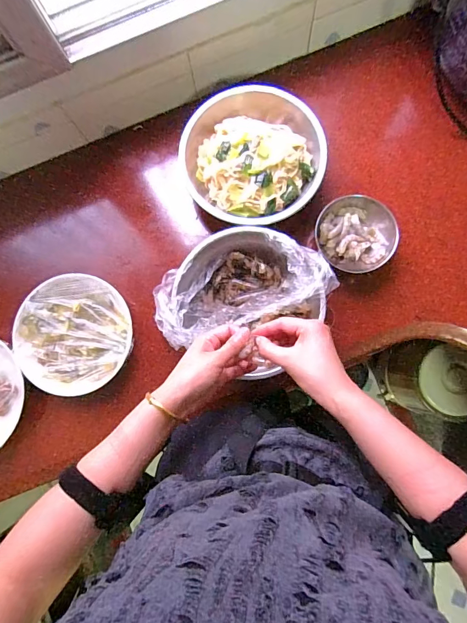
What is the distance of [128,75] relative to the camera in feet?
1.810

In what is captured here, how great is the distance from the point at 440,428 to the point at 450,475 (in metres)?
0.978

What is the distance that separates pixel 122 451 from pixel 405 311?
0.441 metres

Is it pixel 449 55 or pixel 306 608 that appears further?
pixel 449 55

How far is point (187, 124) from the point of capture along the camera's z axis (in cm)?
56.5

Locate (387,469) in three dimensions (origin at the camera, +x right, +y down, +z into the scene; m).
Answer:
(0.143, 0.147, 0.353)

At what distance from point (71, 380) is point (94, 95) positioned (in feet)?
1.393

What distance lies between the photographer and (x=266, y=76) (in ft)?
2.052

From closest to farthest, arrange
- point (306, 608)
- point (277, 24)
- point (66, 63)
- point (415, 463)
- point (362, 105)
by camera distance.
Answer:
1. point (306, 608)
2. point (415, 463)
3. point (66, 63)
4. point (277, 24)
5. point (362, 105)

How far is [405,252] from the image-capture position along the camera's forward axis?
0.581 meters

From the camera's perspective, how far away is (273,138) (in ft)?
1.782

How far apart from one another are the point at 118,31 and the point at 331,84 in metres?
0.334

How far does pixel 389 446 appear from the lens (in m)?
0.355

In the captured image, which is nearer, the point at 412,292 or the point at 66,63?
the point at 66,63

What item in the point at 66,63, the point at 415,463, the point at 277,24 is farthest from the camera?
the point at 277,24

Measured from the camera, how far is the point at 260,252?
1.863ft

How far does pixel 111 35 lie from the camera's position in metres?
0.497

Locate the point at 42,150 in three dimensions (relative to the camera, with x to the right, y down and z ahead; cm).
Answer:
(-31.1, -26.1, 61.4)

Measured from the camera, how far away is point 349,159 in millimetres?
605

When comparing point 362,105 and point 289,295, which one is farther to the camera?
point 362,105

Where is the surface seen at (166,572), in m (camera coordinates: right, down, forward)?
(-0.036, 0.139, 0.202)

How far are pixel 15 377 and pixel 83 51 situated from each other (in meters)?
0.461

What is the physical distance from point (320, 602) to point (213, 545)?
65mm
